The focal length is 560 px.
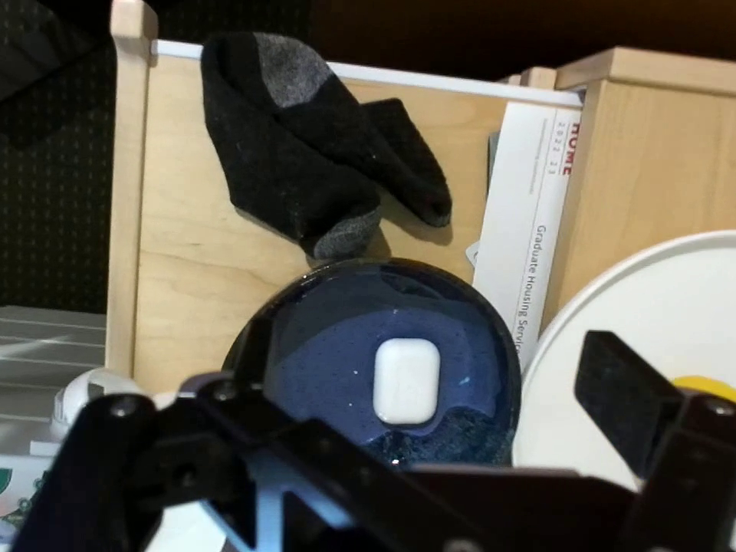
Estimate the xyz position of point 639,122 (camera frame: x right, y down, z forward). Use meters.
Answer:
(0.167, -0.095, 0.361)

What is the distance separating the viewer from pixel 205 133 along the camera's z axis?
0.365 meters

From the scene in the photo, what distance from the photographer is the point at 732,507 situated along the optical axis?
85 millimetres

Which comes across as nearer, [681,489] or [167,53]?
[681,489]

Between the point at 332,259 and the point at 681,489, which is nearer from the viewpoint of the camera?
the point at 681,489

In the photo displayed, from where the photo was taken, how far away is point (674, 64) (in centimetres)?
35.9

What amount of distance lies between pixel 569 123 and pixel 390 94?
0.123m

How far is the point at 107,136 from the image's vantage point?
0.999 meters

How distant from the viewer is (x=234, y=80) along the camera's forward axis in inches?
13.03

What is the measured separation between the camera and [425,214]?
1.218 feet

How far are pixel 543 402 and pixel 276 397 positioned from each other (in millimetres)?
184

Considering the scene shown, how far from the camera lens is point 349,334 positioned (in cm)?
40.1

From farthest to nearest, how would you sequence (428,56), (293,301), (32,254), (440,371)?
(32,254)
(428,56)
(440,371)
(293,301)

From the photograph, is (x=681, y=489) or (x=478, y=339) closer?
(x=681, y=489)

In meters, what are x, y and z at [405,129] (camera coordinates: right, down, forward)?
(0.024, -0.094, 0.366)

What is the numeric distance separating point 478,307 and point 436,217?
0.213 feet

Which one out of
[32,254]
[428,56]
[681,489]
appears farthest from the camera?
[32,254]

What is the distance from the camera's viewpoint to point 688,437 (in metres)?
0.101

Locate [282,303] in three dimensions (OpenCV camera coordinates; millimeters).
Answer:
(-51, 16, 332)

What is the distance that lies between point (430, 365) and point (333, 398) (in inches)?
2.97

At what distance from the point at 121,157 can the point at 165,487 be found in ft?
0.998

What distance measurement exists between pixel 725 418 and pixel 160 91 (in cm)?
34.7

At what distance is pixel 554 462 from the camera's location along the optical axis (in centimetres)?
39.6
